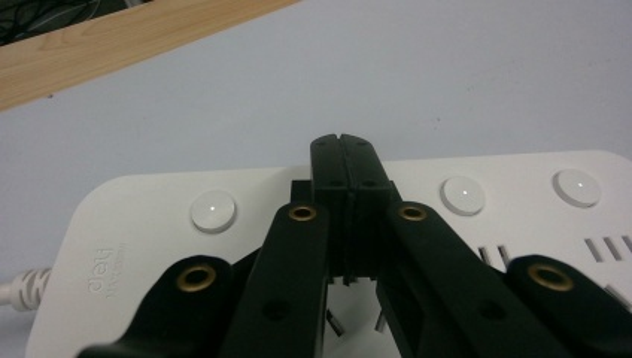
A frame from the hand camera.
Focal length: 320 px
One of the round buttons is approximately 1.4 centimeters in width.
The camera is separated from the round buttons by 10.5 centimeters.
